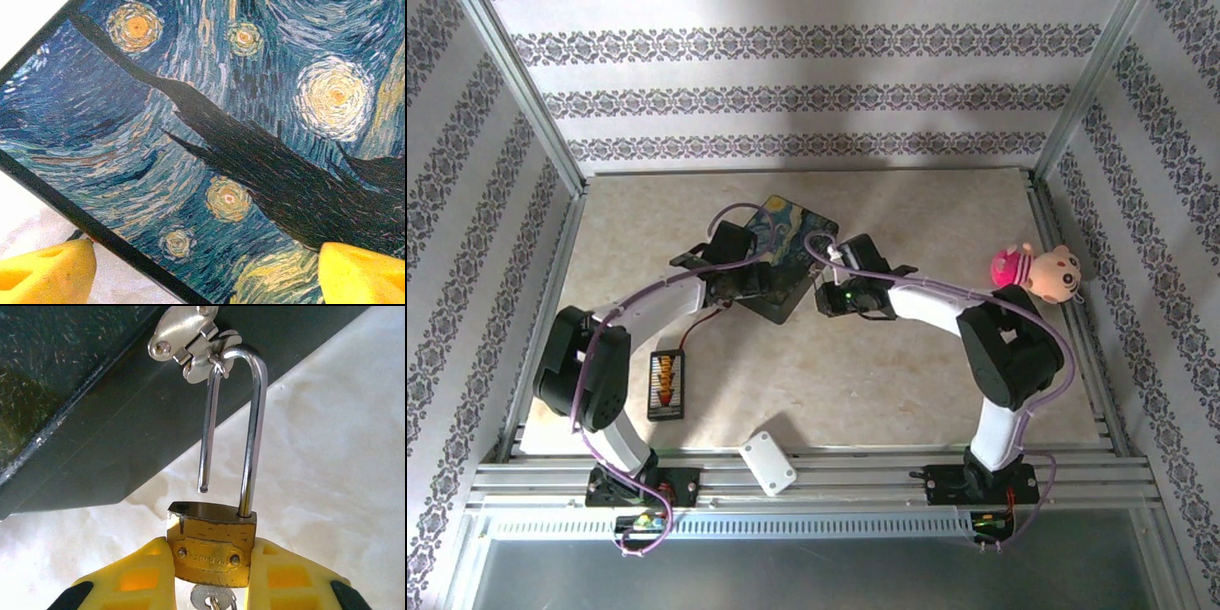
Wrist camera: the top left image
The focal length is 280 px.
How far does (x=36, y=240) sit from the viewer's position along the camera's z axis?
0.514 feet

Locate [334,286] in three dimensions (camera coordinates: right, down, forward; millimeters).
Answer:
(41, 42, 84)

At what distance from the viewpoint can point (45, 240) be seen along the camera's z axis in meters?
0.157

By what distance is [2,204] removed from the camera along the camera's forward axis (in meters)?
0.155

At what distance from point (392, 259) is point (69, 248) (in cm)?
9.4

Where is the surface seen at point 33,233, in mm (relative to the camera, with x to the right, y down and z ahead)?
(-97, 47, 156)

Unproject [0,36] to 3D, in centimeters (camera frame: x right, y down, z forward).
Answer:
(-11.9, -6.8, 16.1)

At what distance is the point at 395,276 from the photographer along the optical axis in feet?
0.231

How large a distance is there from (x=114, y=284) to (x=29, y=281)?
0.355 feet

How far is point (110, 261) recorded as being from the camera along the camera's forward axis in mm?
162

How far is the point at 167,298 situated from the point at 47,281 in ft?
0.377

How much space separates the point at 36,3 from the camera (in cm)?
16.6

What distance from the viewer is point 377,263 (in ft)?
0.242

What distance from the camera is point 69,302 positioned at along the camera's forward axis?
0.079 m

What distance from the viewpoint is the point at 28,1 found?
0.165 metres

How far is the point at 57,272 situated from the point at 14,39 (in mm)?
152
